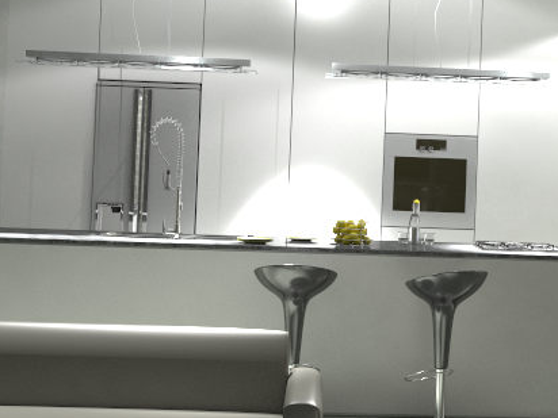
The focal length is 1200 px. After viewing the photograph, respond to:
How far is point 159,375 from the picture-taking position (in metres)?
5.38

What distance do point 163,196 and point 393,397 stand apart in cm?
269

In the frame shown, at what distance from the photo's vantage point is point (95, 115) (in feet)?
29.5

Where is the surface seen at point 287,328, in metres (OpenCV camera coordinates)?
(0.05, 0.65, 6.64)

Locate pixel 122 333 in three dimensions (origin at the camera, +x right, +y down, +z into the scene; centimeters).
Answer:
(-69, 55, 547)

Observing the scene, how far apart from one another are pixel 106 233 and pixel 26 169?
1.51m

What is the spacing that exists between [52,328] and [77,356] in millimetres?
189

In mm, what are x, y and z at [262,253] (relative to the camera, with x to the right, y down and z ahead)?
(-94, 258, 7085)

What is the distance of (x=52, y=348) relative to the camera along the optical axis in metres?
5.43

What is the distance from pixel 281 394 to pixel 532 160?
4.18 m

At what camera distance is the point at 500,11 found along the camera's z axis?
8.86 metres

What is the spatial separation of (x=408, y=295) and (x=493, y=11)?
2814 mm

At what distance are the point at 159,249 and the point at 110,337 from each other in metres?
1.68

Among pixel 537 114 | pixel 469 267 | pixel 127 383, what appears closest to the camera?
pixel 127 383

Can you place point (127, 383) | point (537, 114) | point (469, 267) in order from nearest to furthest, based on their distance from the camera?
point (127, 383), point (469, 267), point (537, 114)

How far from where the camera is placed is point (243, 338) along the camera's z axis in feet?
17.9

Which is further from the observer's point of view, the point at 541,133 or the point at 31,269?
the point at 541,133

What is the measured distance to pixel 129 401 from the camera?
211 inches

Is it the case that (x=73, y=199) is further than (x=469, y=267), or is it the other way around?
(x=73, y=199)

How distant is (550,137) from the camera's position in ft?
29.1

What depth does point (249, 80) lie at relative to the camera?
895cm

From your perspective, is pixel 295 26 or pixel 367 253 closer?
pixel 367 253

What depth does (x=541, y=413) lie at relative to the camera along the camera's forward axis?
7.06 meters
